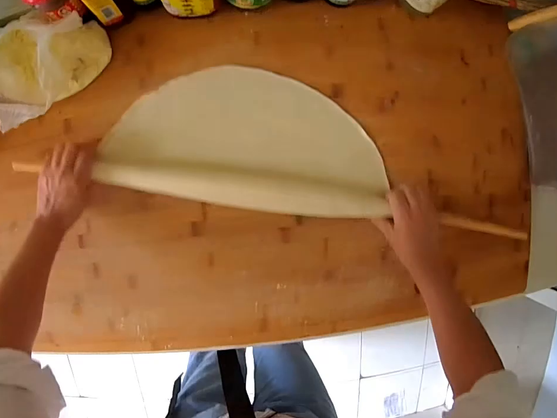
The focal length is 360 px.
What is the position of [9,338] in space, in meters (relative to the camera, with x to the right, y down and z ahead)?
(-0.277, 0.133, 0.282)

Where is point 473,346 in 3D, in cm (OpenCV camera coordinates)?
(24.9, 16.3, 38.1)

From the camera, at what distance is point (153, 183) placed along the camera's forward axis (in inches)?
17.67

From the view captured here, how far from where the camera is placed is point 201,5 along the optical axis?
16.50 inches

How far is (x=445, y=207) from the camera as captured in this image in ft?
1.755

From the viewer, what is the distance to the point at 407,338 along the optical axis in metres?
1.342

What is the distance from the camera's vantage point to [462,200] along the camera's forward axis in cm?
54.0

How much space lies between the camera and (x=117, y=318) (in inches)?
19.37

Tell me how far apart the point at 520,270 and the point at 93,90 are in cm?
78.7

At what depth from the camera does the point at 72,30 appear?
1.284ft

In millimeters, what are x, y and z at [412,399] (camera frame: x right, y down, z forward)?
(625, 829, 1381)

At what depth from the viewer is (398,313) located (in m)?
0.553

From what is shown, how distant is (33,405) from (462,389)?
18.50 inches

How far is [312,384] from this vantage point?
0.608m
